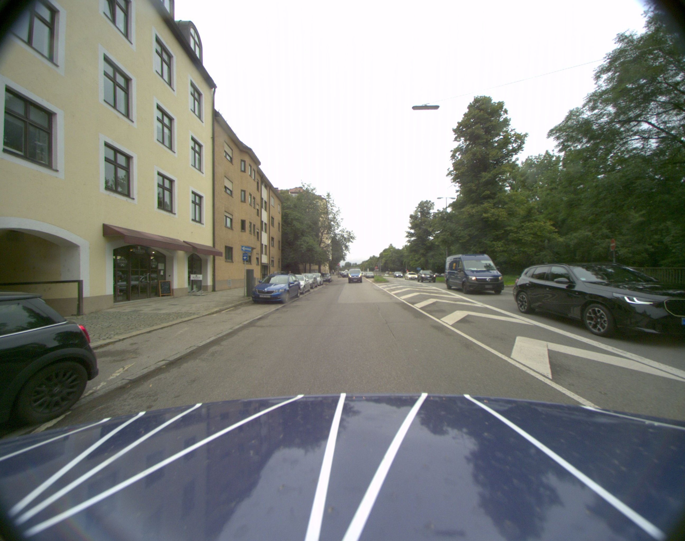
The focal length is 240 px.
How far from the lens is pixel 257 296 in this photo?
11487mm

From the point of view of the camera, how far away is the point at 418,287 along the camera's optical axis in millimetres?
22120

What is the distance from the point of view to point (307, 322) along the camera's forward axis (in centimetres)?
816

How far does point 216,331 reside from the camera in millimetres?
6996

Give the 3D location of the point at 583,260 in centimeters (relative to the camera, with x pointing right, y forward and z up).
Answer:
(4575, 4590, 250)

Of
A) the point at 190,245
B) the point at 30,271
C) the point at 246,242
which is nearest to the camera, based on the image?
the point at 30,271

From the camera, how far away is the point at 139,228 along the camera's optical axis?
10842mm

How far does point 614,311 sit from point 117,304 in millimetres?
16045

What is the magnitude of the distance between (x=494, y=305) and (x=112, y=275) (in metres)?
16.0

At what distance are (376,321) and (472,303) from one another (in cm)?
643

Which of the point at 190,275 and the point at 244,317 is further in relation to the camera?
the point at 190,275

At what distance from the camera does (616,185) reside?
9.98 metres

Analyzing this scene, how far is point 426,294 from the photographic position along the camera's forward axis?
15642 mm

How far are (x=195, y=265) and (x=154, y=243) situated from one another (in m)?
6.13

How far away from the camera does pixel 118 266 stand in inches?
402

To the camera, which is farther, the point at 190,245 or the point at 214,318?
the point at 190,245

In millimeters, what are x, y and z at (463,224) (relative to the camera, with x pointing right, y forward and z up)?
(14518, 29072, 5915)

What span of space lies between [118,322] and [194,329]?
312 centimetres

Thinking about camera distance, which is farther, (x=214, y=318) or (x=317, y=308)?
(x=317, y=308)

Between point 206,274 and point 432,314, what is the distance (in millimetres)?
14759

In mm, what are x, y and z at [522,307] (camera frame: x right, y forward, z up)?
(6055, 8134, -1150)

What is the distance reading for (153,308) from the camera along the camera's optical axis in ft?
34.1

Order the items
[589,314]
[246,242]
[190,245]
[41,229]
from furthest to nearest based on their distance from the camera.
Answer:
[246,242] > [190,245] > [41,229] > [589,314]
